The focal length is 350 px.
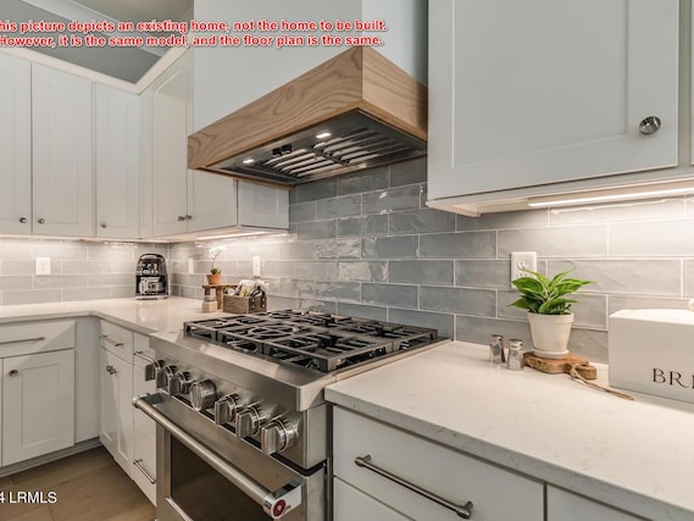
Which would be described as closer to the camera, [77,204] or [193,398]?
[193,398]

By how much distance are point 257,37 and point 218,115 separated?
13.5 inches

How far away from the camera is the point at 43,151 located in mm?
2179

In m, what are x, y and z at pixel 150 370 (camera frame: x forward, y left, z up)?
(1.32, 0.73, -0.41)

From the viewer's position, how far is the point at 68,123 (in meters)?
2.27

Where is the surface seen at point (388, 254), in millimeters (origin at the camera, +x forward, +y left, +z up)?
(1457, -171, 25)

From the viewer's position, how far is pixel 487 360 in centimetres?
104

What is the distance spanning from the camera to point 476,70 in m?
0.90

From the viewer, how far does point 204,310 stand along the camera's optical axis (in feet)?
6.62

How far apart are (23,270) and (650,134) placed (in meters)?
3.16

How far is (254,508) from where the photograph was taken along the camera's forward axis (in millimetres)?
941

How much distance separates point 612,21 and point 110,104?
2.80 metres

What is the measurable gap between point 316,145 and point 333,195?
43cm

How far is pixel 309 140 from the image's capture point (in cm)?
118

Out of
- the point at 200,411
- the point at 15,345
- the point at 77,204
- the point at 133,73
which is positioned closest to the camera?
the point at 200,411

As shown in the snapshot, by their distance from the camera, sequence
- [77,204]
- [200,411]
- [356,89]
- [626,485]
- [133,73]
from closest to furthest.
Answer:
[626,485]
[356,89]
[200,411]
[77,204]
[133,73]

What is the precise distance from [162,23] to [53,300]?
2.15 m

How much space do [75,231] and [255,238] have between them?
122cm

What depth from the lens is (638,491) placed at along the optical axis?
17.6 inches

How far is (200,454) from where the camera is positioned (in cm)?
105

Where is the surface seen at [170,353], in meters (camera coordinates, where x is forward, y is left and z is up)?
(1.24, 0.61, -0.32)

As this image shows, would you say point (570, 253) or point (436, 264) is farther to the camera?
point (436, 264)

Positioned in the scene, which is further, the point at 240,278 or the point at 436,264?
the point at 240,278
